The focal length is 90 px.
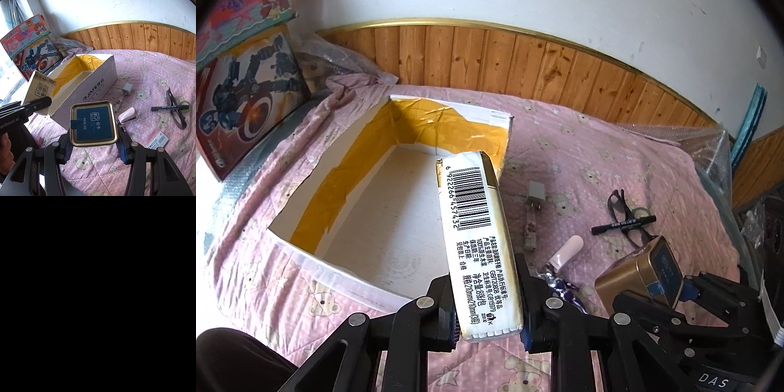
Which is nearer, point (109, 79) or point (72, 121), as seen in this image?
point (72, 121)

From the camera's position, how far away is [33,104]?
4.91 inches

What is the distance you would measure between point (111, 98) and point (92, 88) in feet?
0.311

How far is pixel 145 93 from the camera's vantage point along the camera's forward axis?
1.052 feet

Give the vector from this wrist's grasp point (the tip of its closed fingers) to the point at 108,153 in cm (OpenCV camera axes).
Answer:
(3.3, 10.7, 9.0)

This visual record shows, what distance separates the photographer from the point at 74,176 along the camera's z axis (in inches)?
7.30

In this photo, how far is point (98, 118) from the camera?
0.305 feet

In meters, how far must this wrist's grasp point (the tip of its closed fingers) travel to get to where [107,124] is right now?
0.043

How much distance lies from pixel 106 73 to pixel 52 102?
290 mm

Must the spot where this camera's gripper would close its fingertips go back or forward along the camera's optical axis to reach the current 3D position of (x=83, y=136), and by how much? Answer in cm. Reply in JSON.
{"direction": "back", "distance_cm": 4.3}

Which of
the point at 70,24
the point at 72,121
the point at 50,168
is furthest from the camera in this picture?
the point at 70,24

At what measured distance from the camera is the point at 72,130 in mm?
88

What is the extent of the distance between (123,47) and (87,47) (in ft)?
1.104

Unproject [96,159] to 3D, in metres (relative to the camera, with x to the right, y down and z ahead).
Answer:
(-0.003, 0.167, 0.214)

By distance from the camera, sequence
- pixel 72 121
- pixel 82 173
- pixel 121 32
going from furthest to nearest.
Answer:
pixel 121 32 > pixel 82 173 > pixel 72 121

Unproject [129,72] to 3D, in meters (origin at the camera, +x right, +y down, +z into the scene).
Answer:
(0.153, -0.123, 0.423)

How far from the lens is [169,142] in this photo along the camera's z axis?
0.179 m

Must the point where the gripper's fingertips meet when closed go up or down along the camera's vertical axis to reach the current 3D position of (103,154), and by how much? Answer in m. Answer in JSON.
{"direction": "down", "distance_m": 0.110}

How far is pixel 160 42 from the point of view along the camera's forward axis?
1.418 ft

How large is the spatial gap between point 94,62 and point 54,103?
27.5 centimetres

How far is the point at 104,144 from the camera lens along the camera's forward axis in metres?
0.080

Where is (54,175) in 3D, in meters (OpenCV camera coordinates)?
(-0.028, 0.050, 0.039)

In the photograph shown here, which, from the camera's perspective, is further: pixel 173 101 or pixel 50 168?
pixel 173 101

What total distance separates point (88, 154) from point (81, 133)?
190mm

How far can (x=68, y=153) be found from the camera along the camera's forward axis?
7.4cm

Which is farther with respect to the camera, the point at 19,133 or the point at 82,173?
the point at 19,133

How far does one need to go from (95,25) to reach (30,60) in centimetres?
63.9
